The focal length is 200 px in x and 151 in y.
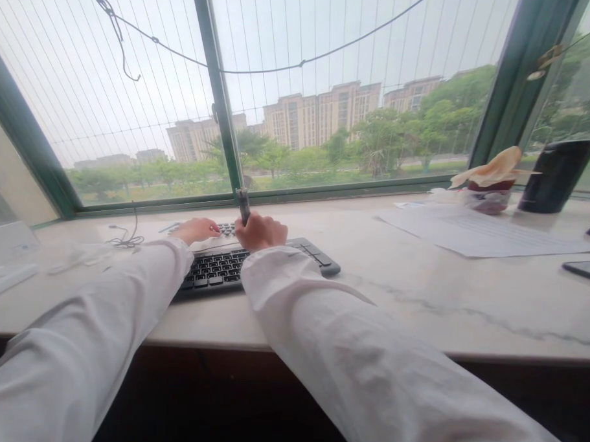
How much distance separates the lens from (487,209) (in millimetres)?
663

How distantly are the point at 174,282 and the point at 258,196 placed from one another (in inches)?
28.23

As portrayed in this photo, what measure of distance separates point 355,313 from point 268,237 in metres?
0.185

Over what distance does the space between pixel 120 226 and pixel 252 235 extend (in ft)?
2.334

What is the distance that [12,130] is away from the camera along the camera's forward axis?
57.5cm

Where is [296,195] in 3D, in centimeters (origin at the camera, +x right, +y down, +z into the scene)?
(-0.1, -15.0, 92.3)

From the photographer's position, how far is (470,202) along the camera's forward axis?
0.680 meters

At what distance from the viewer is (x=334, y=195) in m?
0.929

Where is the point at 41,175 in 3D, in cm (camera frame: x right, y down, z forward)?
(-119.8, -29.5, 67.7)

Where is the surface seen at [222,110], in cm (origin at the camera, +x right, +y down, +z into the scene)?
(-26.0, -53.1, 68.5)

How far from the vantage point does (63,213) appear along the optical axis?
78.8 cm

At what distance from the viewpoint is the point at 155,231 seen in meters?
0.596

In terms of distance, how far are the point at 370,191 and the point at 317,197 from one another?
200 mm

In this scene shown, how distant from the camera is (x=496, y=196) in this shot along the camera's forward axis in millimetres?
639

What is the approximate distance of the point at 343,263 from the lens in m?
0.380

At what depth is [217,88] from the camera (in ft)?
2.164
